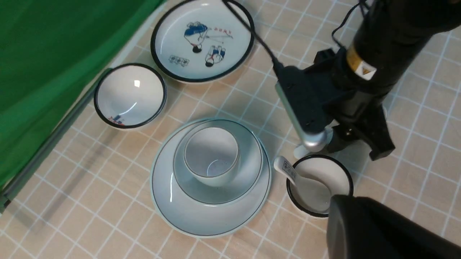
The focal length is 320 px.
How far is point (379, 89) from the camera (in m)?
0.317
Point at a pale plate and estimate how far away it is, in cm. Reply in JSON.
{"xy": [202, 41], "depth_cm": 59.9}
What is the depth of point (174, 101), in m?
0.559
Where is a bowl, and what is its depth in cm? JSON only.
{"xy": [130, 92], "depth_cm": 53.8}
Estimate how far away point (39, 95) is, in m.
0.524
